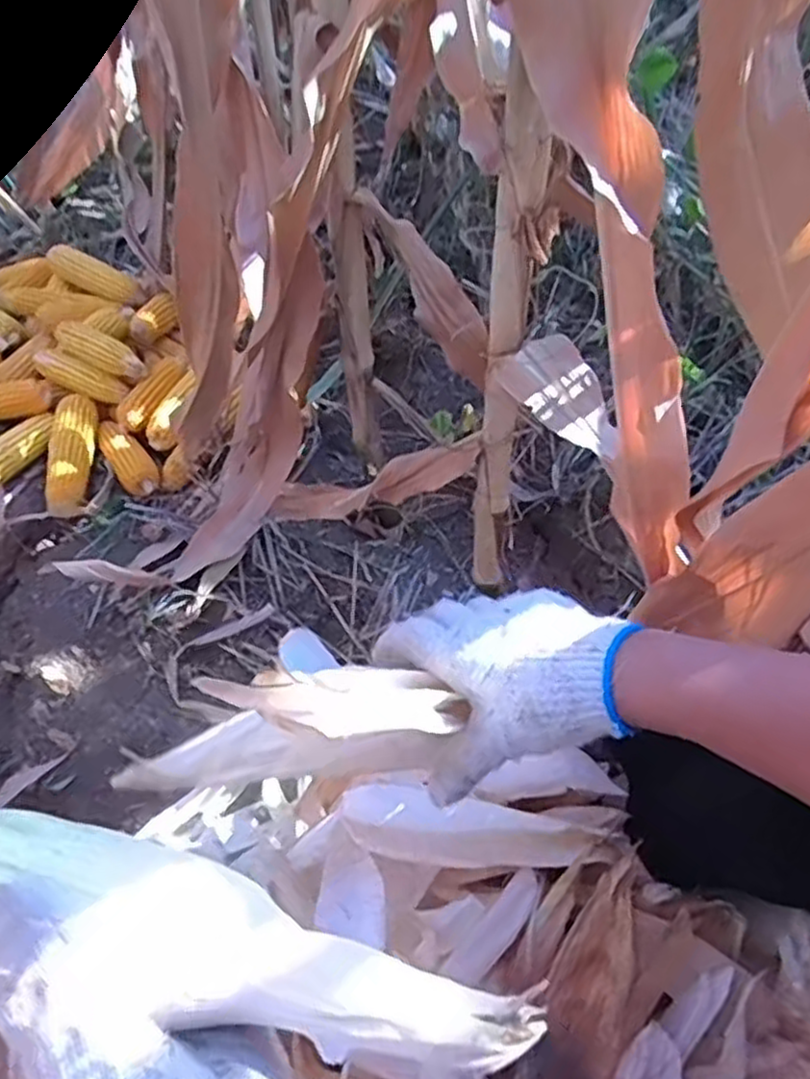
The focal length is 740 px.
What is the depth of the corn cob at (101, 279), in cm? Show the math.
Edge pixels: (45, 254), (143, 300)
True span: about 18.7 cm
Span in pixels = sqrt((143 - 45)^2 + (300 - 254)^2) = 108 px
Depth = focal length * true span / span in pixels = 740 * 18.7 / 108 = 128.1 cm
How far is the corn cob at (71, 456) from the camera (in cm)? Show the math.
Edge pixels: (79, 394), (61, 518)
True span: about 17.8 cm
Span in pixels = sqrt((79 - 61)^2 + (518 - 394)^2) = 125 px
Depth = focal length * true span / span in pixels = 740 * 17.8 / 125 = 105.4 cm
